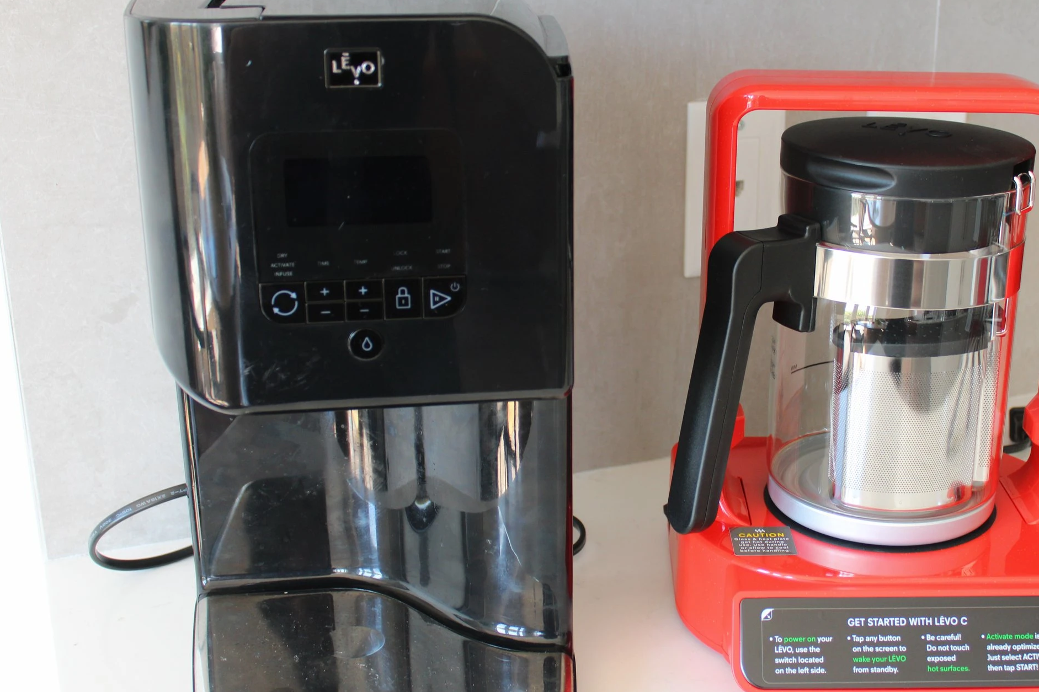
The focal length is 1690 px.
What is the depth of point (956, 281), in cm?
75.4
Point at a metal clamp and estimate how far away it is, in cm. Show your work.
Position in the image: (917, 278)
Edges: (817, 278), (1019, 278)
Span in pixels = 1019 - 817 = 202 px
Real span ≈ 9.1 cm
Depth = focal length * real span / span in pixels = 1690 * 9.1 / 202 = 76.1 cm
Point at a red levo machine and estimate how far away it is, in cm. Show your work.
Position in the image: (895, 401)
Edges: (890, 688), (901, 76)
Span in pixels = sqrt((901 - 890)^2 + (688 - 76)^2) = 612 px
Real span ≈ 28.1 cm
Depth = focal length * real span / span in pixels = 1690 * 28.1 / 612 = 77.6 cm
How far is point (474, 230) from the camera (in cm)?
66.1
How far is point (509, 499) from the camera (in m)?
0.736
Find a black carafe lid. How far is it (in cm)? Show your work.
Position in the image: (906, 177)
Edges: (785, 171), (1028, 171)
Span in pixels = 1028 - 785 = 243 px
Real span ≈ 10.8 cm
Depth = focal length * real span / span in pixels = 1690 * 10.8 / 243 = 75.1 cm
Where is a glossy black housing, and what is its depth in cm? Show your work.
Position in the image: (413, 94)
Edges: (131, 74), (570, 297)
Span in pixels = sqrt((570 - 131)^2 + (297 - 74)^2) = 492 px
Real span ≈ 19.0 cm
Depth = focal length * real span / span in pixels = 1690 * 19.0 / 492 = 65.3 cm
